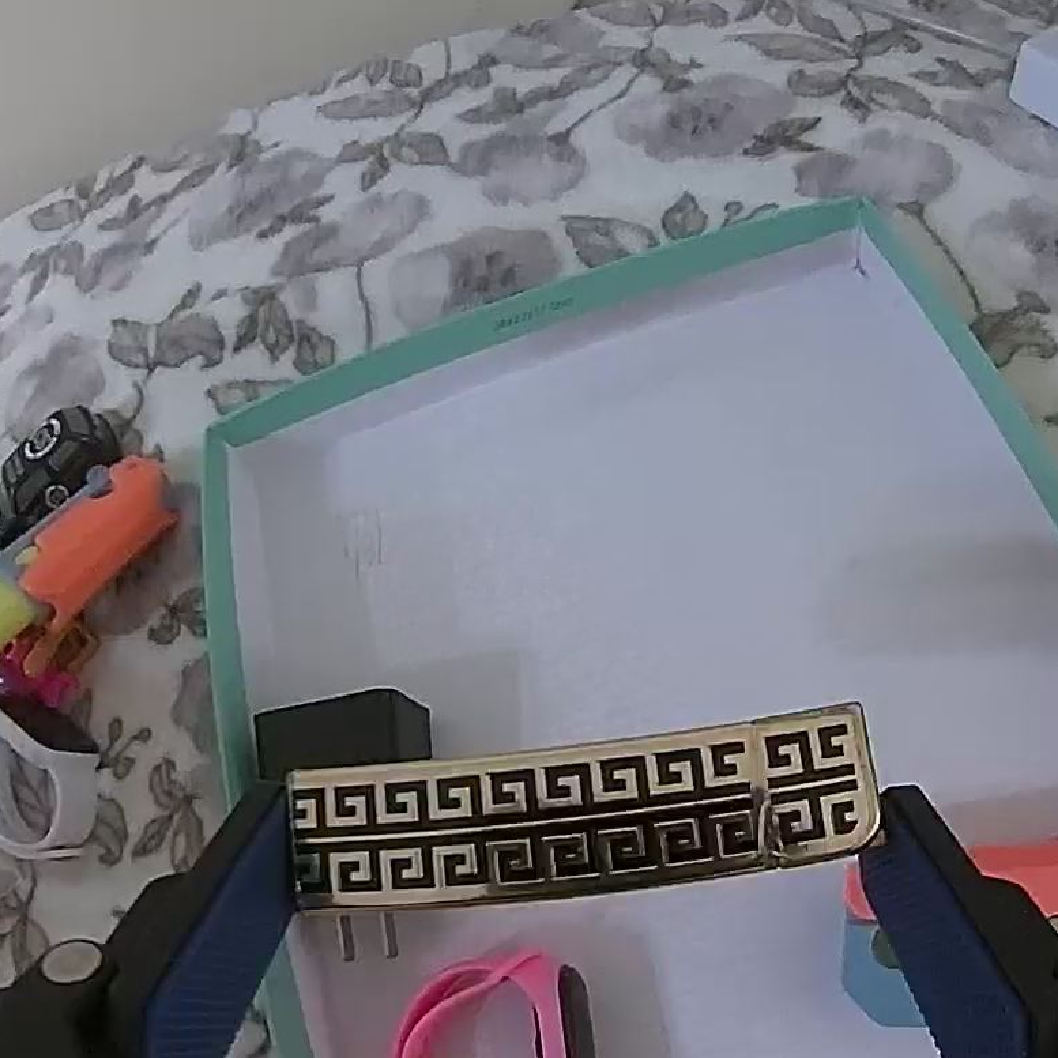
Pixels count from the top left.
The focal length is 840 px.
> camera frame is x right, y down, z forward. where is the gold patterned bar, in centimeters?
[2.4, 2.9, 10.1]
> What is the 3D position of the black toy car relative to the camera, given as x, y, z in centimeters with axes x right, y down, z forward?
[-19.5, -4.7, 28.1]
